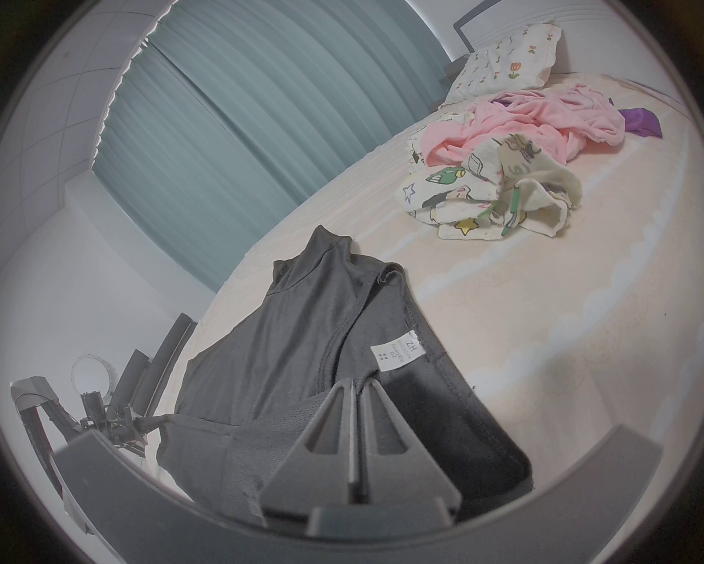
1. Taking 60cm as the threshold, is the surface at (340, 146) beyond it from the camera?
yes
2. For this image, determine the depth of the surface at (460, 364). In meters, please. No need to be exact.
It's about 0.10m away.
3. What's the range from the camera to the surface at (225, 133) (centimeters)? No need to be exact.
It's roughly 107cm from the lens.
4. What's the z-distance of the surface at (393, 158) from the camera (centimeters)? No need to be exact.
51cm, roughly.
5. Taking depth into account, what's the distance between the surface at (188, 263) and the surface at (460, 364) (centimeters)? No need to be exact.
About 273cm.
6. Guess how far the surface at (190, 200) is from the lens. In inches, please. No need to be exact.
Somewhere near 55in.
